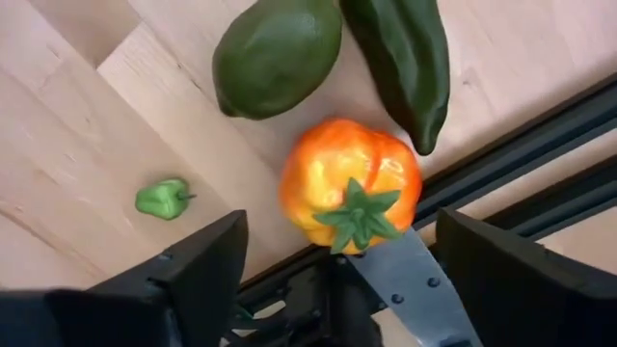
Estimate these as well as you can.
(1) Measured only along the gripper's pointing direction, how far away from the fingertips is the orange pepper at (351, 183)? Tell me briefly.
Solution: Roughly 5.0 cm.
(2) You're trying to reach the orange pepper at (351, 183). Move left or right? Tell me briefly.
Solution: Right, as far as I can tell.
